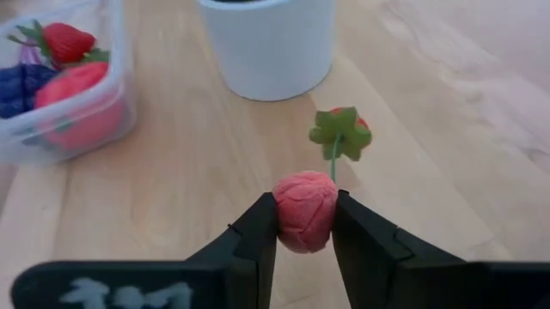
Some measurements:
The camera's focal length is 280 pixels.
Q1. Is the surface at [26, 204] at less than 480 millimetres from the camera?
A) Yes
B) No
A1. A) Yes

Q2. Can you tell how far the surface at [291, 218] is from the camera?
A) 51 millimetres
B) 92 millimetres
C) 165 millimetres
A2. B) 92 millimetres

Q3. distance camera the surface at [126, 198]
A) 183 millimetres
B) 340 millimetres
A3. A) 183 millimetres

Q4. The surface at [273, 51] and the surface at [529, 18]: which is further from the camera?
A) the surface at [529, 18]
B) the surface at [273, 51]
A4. A) the surface at [529, 18]

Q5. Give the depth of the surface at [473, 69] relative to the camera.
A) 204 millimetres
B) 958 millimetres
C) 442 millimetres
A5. A) 204 millimetres

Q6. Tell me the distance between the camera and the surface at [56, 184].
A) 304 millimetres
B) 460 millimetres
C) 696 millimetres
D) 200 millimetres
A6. D) 200 millimetres

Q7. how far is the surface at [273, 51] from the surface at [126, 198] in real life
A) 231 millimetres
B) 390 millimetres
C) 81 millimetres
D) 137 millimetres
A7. D) 137 millimetres

